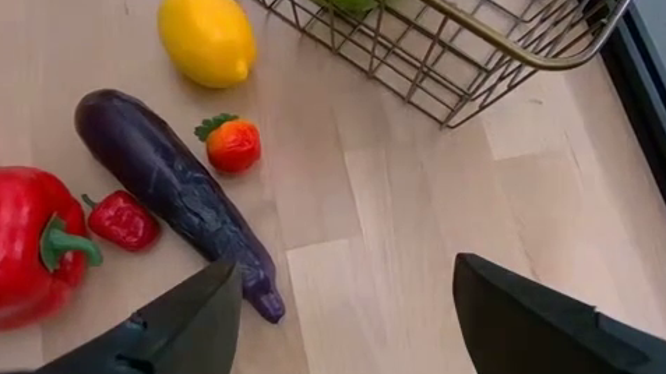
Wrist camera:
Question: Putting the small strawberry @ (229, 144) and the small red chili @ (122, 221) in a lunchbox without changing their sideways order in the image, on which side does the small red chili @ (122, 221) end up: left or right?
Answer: left

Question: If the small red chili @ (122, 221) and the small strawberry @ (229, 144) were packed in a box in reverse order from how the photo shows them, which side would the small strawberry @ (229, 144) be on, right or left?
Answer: left

